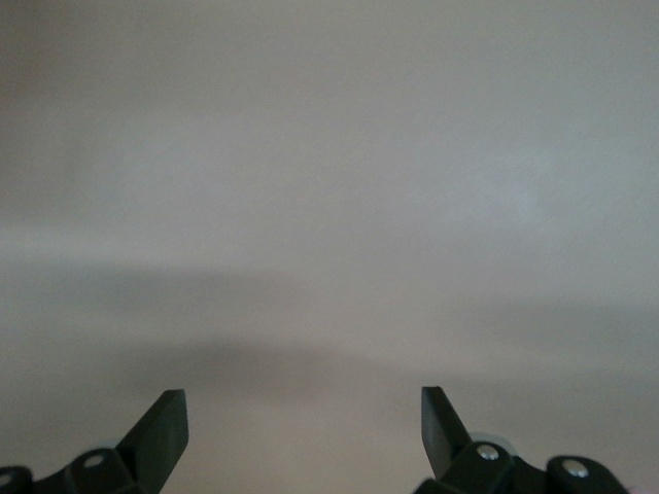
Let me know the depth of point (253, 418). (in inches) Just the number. 11.9
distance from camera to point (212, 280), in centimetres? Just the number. 30.0
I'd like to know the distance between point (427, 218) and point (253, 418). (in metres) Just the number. 0.201
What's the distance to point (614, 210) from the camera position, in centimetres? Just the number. 29.4
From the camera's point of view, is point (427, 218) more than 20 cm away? Yes
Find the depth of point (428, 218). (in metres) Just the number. 0.297
